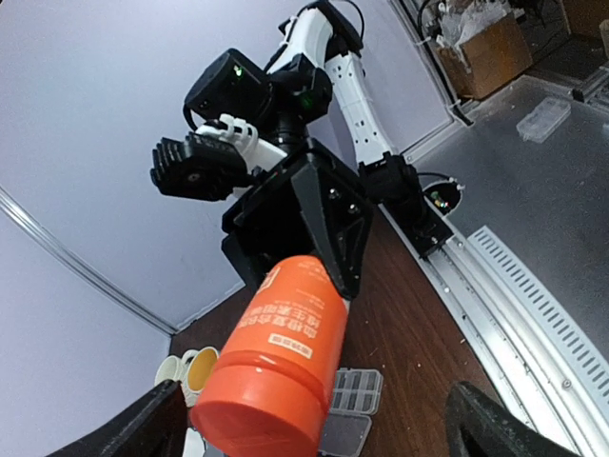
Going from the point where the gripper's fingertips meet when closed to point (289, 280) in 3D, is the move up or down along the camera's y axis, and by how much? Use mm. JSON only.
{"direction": "up", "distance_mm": 32}

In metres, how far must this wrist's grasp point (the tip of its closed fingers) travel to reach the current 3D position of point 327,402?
0.024

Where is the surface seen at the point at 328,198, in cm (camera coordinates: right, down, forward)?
(0.9, -2.4, 18.8)

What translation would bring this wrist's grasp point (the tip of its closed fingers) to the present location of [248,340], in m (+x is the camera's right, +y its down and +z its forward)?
(-0.027, -0.013, 0.028)

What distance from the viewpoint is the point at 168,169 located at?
0.154 metres

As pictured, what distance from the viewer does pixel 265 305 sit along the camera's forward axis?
0.470ft

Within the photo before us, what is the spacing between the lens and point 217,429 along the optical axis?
102 millimetres

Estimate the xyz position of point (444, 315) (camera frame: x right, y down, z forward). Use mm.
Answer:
(189, 111, 425)

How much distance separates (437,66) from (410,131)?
172 millimetres

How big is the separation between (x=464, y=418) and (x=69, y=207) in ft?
2.931

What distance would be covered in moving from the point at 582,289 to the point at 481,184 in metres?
0.279

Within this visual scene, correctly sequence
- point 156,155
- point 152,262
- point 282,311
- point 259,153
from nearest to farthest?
1. point 282,311
2. point 156,155
3. point 259,153
4. point 152,262

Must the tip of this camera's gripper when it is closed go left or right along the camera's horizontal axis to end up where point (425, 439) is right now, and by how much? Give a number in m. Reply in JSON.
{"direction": "right", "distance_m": 0.138}

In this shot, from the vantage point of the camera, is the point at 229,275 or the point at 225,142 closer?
the point at 225,142

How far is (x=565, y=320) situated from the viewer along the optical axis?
0.303 metres

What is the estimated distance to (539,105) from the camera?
0.519 metres

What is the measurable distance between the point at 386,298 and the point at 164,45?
2.101 feet

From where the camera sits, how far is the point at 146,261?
31.04 inches

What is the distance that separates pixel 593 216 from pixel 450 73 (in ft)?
1.717

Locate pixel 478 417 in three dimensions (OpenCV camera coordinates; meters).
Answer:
(0.045, 0.049, 0.070)

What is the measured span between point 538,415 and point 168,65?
82.2cm

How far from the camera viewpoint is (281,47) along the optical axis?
14.86 inches

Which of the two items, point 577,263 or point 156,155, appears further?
point 577,263

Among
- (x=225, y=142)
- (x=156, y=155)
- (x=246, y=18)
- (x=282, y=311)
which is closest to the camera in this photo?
(x=282, y=311)

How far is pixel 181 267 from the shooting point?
2.690ft

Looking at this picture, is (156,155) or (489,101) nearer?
(156,155)

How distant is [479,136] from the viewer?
610 mm
